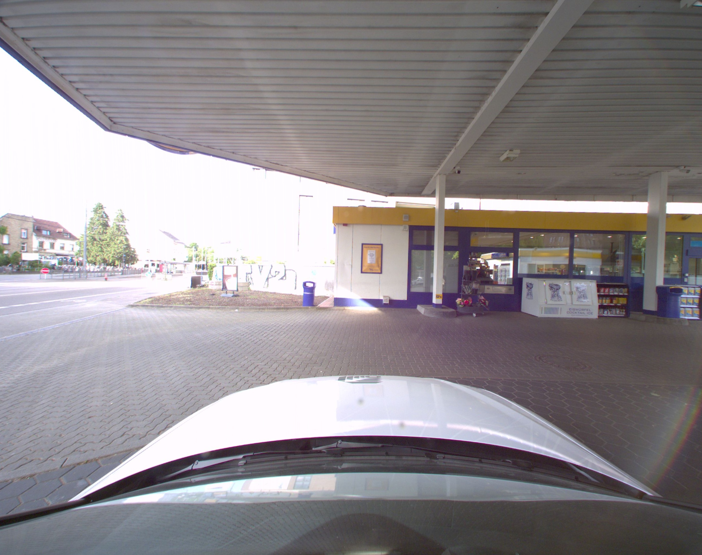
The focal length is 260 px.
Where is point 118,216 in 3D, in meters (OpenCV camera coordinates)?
(-57.84, -14.28, 64.08)

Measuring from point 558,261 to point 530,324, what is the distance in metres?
9.08

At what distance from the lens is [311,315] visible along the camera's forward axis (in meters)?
8.24

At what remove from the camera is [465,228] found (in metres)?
9.27

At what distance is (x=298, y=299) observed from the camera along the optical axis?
1245 cm

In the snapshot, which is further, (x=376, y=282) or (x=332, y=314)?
(x=376, y=282)

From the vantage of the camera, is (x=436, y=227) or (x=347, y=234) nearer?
(x=436, y=227)

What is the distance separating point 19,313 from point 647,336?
65.2 feet

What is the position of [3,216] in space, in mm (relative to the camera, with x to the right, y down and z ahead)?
(-75717, -12618, 56467)

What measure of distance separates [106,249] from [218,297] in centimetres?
7405

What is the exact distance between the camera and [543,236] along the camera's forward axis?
413 inches

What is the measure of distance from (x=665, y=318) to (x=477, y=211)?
6.10 meters

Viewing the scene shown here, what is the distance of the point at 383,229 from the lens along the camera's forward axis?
9.35 m

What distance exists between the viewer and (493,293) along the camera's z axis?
9261mm

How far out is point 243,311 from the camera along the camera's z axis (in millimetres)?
9479

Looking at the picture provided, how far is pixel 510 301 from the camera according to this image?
30.3 feet

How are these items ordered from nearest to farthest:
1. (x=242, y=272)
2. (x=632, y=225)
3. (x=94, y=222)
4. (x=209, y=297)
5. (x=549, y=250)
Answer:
(x=632, y=225) → (x=209, y=297) → (x=549, y=250) → (x=242, y=272) → (x=94, y=222)

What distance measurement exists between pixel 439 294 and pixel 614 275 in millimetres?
6343

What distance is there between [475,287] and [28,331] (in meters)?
13.1

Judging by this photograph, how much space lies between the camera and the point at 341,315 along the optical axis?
8089mm

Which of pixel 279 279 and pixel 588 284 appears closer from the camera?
pixel 588 284

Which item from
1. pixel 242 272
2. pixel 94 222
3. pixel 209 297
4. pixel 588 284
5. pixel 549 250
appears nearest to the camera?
pixel 588 284

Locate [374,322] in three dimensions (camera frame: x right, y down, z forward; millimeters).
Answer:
(521, 1266, 7177)
